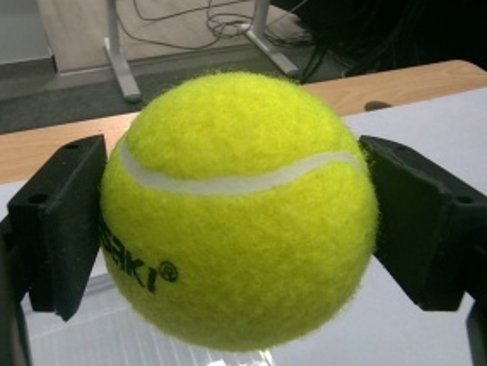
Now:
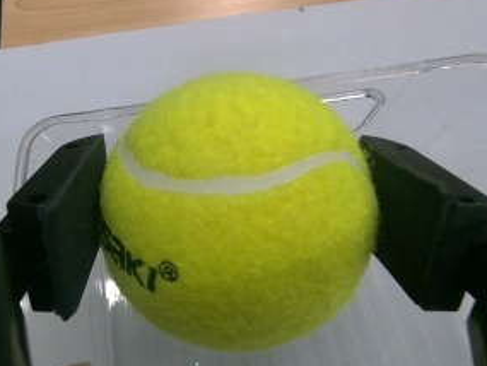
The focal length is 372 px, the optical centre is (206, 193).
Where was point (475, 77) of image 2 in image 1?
hidden
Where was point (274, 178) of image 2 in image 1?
moved
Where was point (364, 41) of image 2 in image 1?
hidden
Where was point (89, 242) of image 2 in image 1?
on the gripper
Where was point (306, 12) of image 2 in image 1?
hidden
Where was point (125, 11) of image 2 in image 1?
[10, 169]
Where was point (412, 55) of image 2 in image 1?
hidden
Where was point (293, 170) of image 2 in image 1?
moved
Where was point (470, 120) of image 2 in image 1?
hidden
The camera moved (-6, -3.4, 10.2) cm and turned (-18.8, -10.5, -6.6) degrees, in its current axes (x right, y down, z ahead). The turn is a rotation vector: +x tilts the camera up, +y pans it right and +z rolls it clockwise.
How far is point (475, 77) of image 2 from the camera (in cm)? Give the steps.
Same point in image 1: hidden, so can't triangulate
Depth by eye ≈ 21.2 cm
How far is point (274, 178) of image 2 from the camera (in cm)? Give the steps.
Same point in image 1: it moved, so can't triangulate
Depth by eye ≈ 7.7 cm
